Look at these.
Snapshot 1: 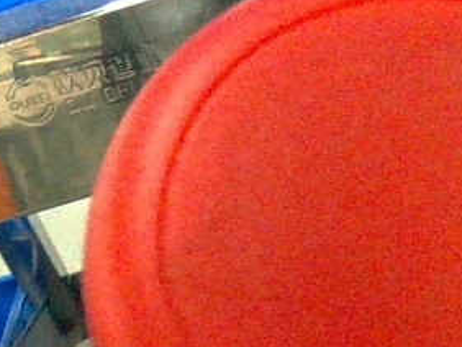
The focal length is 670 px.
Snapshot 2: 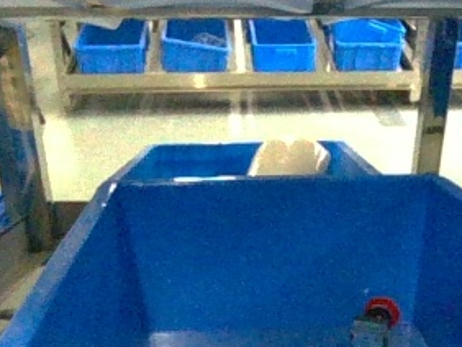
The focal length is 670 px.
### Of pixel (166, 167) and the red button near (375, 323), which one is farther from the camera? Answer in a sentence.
I think pixel (166, 167).

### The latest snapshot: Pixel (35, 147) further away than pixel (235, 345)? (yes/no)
Yes.

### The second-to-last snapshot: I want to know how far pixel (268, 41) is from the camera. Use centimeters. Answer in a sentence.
It's about 6.6 cm away.

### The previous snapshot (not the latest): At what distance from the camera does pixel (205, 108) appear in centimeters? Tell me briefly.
Close to 6.7 cm.

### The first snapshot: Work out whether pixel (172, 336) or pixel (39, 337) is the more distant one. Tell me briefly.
Farther: pixel (39, 337)

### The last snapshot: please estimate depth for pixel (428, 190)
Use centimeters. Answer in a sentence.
Pixel (428, 190) sits about 69.3 cm away.

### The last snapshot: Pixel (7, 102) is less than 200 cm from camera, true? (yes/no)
Yes.

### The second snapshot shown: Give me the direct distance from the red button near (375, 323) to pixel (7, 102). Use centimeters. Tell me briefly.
Around 68.4 cm, point to point.

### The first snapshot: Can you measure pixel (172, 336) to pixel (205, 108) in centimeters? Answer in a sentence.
I get 2.3 cm.

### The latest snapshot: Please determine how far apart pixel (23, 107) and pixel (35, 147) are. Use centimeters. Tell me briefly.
About 6.6 cm, straight-line.

